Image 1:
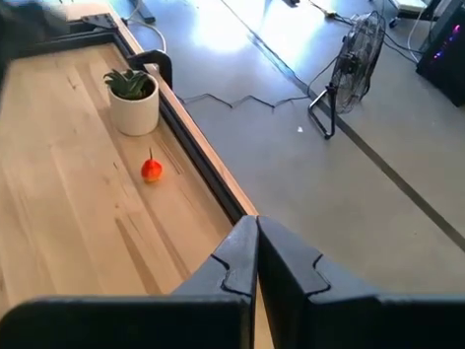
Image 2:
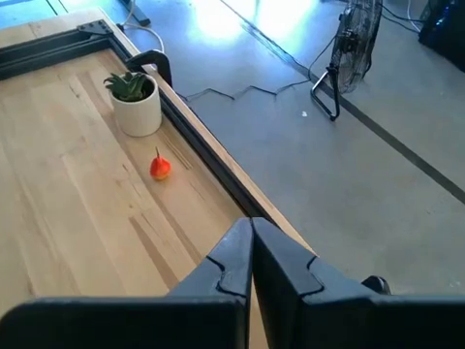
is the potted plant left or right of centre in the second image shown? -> Left.
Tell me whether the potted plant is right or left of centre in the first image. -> Left.
